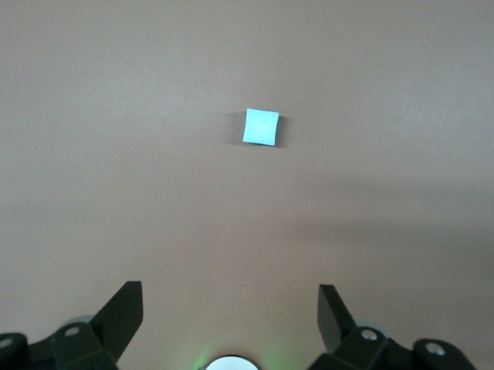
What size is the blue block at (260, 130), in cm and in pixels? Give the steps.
Real span ≈ 6.1 cm
Edges: (258, 144), (263, 111)
Span in pixels = √((263 - 258)² + (144 - 111)²) = 33 px
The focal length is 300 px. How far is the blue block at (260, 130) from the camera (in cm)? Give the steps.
Distance from the camera = focal length · real span / span in pixels = 300 · 6.1 / 33 = 55.5 cm
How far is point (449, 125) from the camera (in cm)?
59.3
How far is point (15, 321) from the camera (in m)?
0.721
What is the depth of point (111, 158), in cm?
63.9
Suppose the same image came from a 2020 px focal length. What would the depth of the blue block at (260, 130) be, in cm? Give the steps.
Distance from the camera = focal length · real span / span in pixels = 2020 · 6.1 / 33 = 373.4 cm
